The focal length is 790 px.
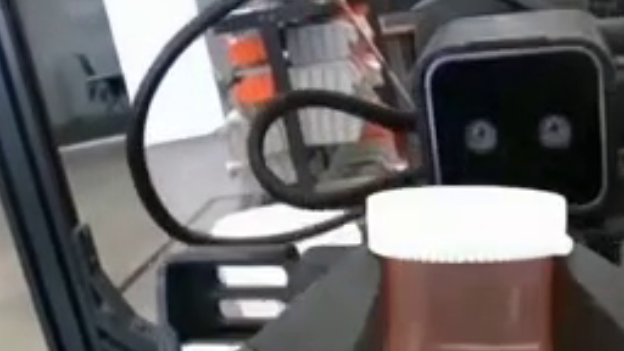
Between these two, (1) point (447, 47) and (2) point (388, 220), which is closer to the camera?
(2) point (388, 220)

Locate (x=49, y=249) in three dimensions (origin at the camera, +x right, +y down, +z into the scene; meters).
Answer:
(-0.173, 0.049, 0.548)

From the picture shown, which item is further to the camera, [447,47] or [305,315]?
[447,47]

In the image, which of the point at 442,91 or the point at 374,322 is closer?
the point at 374,322

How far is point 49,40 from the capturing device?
557.9 centimetres

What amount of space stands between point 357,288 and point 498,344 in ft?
0.066

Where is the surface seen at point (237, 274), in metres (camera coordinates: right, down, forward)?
(-0.019, 0.026, 0.217)

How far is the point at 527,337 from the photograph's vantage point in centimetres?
9.6

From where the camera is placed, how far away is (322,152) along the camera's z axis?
2.693 metres

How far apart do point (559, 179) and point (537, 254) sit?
10.6cm

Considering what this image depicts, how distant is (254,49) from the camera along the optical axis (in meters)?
2.560

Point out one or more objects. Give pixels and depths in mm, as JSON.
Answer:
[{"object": "cap", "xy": [469, 223], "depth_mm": 97}]

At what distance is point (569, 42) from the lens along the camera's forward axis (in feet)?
0.605

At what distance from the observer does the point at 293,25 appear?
2576mm

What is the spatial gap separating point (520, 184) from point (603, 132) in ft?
0.080

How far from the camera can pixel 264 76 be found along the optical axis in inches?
100.99

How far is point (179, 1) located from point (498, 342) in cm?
560.2

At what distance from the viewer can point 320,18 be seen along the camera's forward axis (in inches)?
103.32
